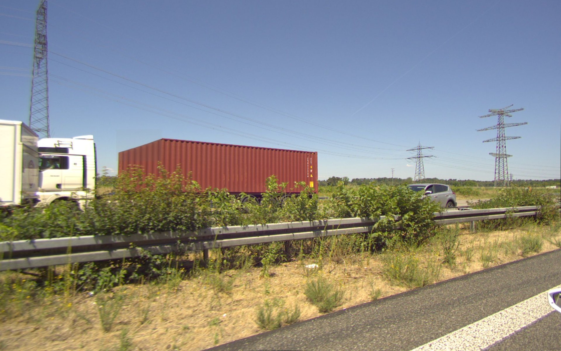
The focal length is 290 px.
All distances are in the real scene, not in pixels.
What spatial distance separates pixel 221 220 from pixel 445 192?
14.5 meters

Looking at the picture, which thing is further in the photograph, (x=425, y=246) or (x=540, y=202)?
(x=540, y=202)

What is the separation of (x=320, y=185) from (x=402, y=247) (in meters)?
14.8

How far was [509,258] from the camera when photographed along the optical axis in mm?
5810

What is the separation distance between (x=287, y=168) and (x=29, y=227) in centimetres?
1600

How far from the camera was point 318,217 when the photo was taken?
5.58 m

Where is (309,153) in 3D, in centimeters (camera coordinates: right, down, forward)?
(190, -163, 2011)

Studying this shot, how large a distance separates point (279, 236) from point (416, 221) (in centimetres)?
342

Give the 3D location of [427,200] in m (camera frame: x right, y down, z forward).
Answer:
(3.38, 0.51, 6.72)

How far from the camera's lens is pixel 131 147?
1448 cm

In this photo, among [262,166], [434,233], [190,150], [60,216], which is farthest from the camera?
[262,166]

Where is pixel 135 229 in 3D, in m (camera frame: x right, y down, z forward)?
(-1.91, 0.65, 3.73)

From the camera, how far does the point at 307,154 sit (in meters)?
20.0

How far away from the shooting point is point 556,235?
7817 mm

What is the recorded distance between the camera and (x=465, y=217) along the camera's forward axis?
7894mm

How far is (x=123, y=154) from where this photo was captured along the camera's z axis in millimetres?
14230

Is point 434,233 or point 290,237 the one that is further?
point 434,233

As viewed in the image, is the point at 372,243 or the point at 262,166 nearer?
the point at 372,243

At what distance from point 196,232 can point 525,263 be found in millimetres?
5828

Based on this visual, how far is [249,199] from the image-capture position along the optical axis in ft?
17.4

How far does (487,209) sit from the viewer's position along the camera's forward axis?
8.51 m

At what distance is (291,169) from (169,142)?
306 inches

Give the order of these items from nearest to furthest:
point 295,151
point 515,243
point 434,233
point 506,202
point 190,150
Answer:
point 434,233 < point 515,243 < point 506,202 < point 190,150 < point 295,151
